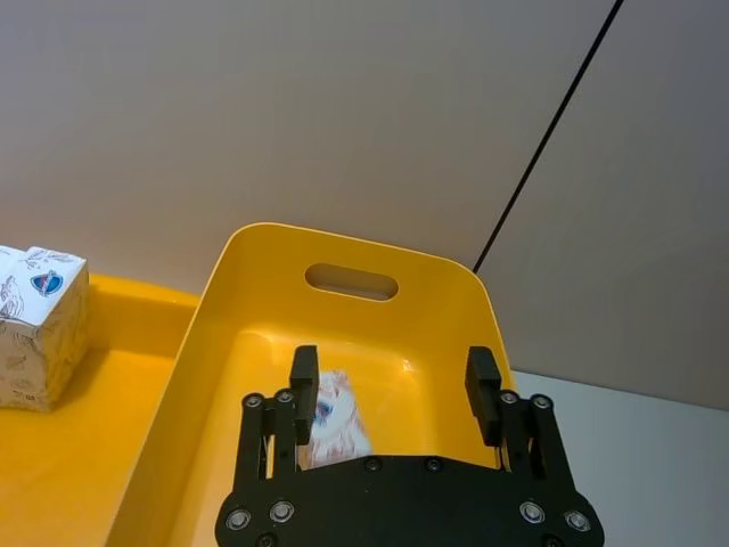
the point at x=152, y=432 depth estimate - 0.21 m
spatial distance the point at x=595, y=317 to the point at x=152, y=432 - 0.37 m
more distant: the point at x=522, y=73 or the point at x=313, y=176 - The point at x=313, y=176
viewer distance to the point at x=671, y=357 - 0.44 m
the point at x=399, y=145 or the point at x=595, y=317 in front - The point at x=399, y=145
